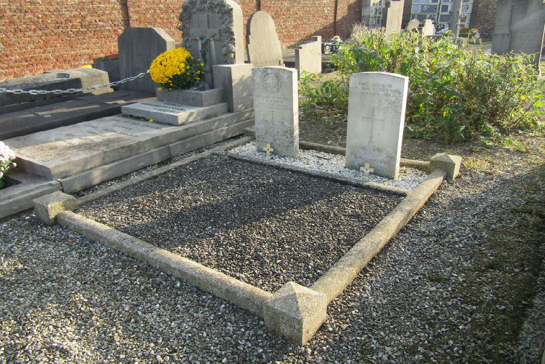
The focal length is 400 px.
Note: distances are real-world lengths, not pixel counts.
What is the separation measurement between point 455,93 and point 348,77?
85.0 inches

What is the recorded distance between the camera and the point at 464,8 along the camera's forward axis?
76.2 ft

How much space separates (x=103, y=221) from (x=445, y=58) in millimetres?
5658

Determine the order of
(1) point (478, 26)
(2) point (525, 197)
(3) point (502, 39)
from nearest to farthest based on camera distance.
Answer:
(2) point (525, 197) → (3) point (502, 39) → (1) point (478, 26)

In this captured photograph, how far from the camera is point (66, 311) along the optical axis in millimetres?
2835

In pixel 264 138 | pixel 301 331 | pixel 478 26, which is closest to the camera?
pixel 301 331

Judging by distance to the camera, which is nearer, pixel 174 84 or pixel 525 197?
pixel 525 197

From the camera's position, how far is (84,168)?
4909 millimetres

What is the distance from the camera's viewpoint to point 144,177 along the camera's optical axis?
492 centimetres

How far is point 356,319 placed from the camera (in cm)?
270

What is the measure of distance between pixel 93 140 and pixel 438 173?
180 inches

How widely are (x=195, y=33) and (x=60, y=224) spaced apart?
183 inches

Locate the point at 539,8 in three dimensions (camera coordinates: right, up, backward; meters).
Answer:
(6.52, 4.23, -9.73)

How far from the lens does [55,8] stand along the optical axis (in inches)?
444

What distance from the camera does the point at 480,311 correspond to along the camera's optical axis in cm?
272

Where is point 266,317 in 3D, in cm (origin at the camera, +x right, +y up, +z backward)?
(-4, -87, -257)

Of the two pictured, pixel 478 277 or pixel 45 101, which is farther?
pixel 45 101

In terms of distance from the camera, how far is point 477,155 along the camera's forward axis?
5.41 meters

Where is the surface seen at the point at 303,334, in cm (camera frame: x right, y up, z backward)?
(19, -94, -245)

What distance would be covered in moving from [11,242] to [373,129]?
397cm

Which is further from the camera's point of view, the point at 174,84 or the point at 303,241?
the point at 174,84

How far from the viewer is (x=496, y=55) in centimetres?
597

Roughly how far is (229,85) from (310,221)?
12.4 ft
